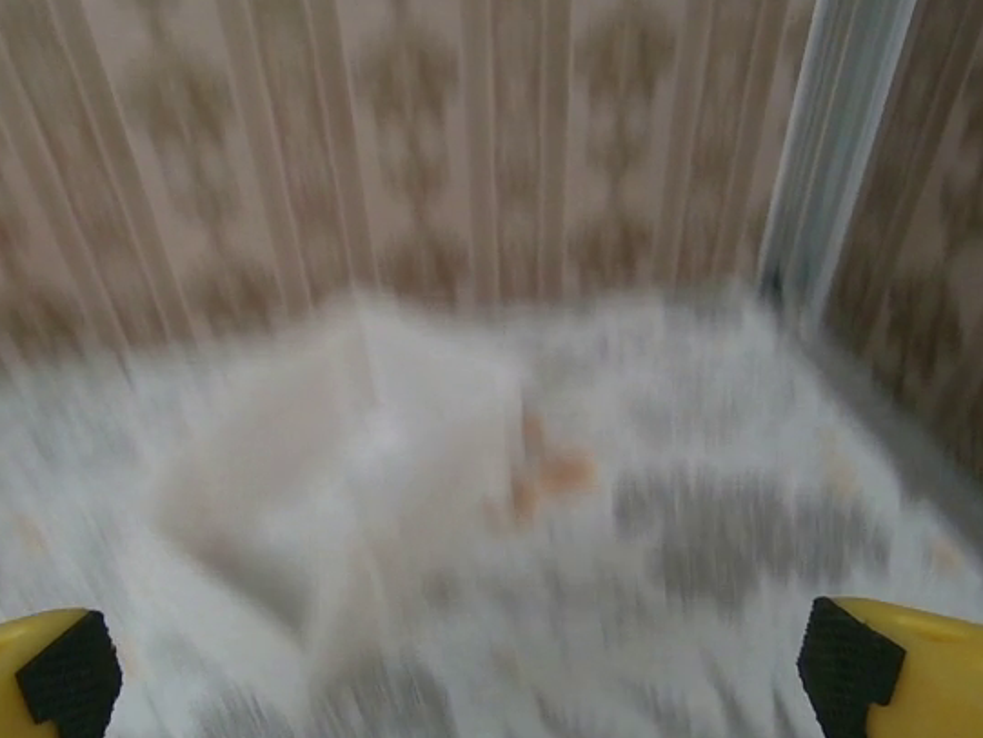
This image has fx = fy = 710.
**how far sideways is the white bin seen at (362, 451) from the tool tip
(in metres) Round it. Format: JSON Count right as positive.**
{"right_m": -0.05}

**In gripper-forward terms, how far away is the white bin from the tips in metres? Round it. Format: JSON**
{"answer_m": 0.29}

